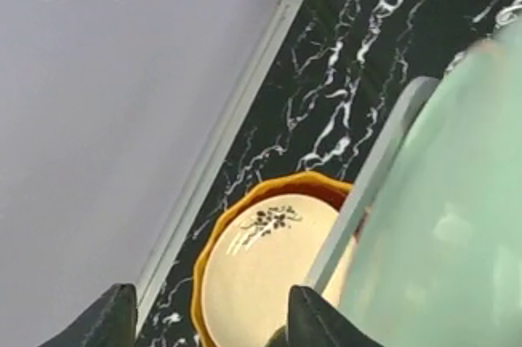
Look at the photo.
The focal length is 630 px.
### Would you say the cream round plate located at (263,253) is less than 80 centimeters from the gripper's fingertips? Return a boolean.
true

